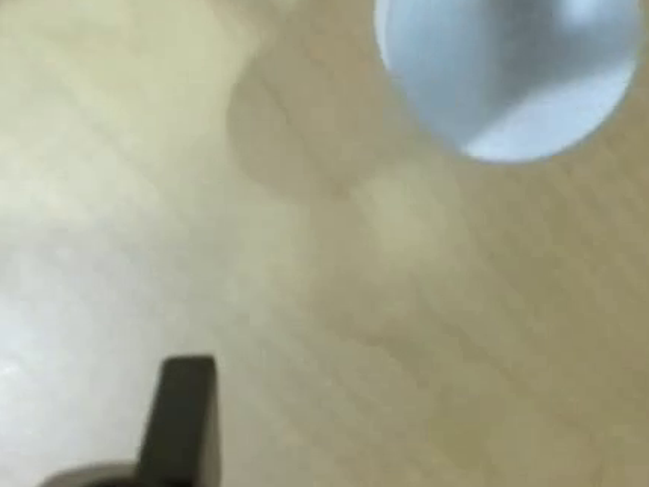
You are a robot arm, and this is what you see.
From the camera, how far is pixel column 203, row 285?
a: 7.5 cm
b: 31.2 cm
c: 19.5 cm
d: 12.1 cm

b

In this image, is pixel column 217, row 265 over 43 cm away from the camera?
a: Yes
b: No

b

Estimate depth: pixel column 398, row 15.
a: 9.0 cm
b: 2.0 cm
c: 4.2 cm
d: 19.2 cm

d

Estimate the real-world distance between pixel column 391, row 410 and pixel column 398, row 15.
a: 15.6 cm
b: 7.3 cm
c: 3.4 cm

a

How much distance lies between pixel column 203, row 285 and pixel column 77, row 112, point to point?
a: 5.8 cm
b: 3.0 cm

a

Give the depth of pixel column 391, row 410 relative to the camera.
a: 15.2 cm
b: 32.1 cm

b

